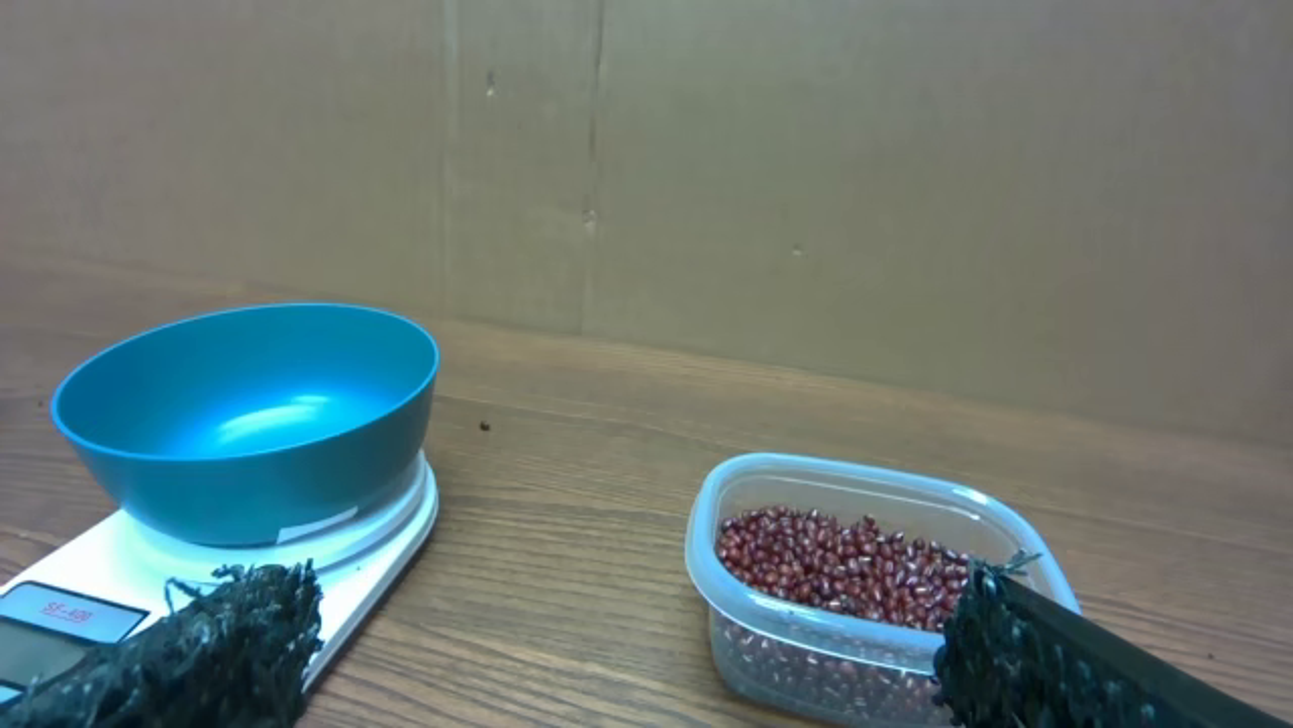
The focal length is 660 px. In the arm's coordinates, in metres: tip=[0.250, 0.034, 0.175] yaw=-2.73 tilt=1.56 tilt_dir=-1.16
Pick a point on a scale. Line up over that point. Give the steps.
Scale: at (83, 599)
Where the gripper would land: below the picture
Error right in the picture ≈ -0.233 m
Error up in the picture ≈ 0.142 m
Picture right, in the arm's axes = (cos(yaw), sin(yaw)) = (cos(-2.73), sin(-2.73)) = (-0.916, -0.400)
Picture up, in the arm's axes = (-sin(yaw), cos(yaw)) = (0.400, -0.916)
Move = error right × picture right + error up × picture up = -0.233 × (-0.916, -0.400) + 0.142 × (0.400, -0.916) = (0.270, -0.037) m
New position = tip + move = (0.250, 0.034) + (0.270, -0.037) = (0.520, -0.003) m
Distance to move = √(0.270² + (-0.037)²) = 0.273 m
Lined up to begin with (within 0.02 m)? 0.273 ≥ 0.02, so no
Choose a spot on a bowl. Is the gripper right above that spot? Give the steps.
Bowl: at (239, 421)
Where the gripper would land: below the picture
Error right in the picture ≈ -0.220 m
Error up in the picture ≈ 0.252 m
Picture right, in the arm's axes = (cos(yaw), sin(yaw)) = (cos(-2.73), sin(-2.73)) = (-0.916, -0.400)
Picture up, in the arm's axes = (-sin(yaw), cos(yaw)) = (0.400, -0.916)
Move = error right × picture right + error up × picture up = -0.220 × (-0.916, -0.400) + 0.252 × (0.400, -0.916) = (0.302, -0.143) m
New position = tip + move = (0.250, 0.034) + (0.302, -0.143) = (0.552, -0.109) m
Distance to move = √(0.302² + (-0.143)²) = 0.334 m
Lined up (within 0.02 m)? 0.334 ≥ 0.02, so no
